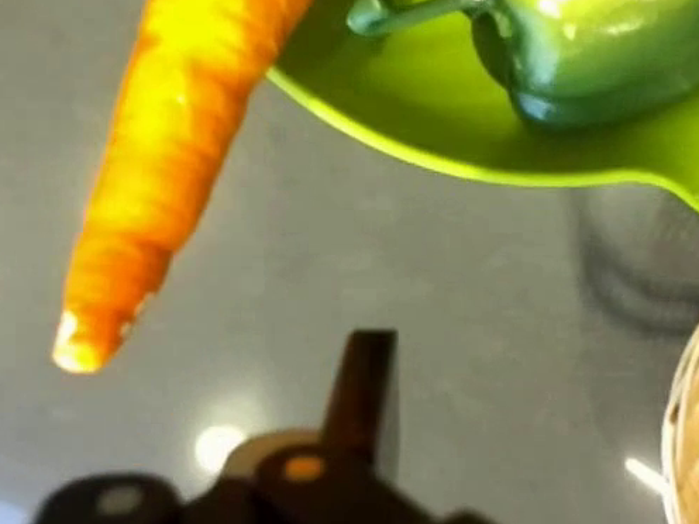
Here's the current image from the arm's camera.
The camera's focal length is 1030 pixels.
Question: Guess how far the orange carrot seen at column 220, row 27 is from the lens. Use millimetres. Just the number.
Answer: 211

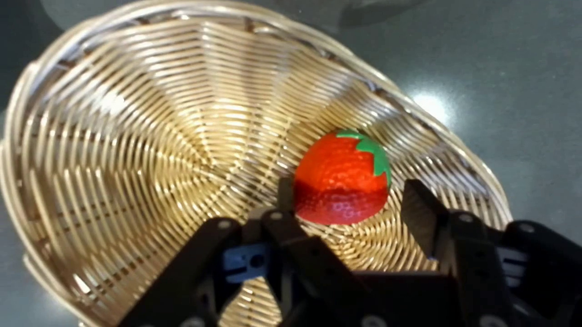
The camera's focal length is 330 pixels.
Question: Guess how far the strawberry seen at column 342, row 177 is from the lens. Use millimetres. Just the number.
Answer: 150

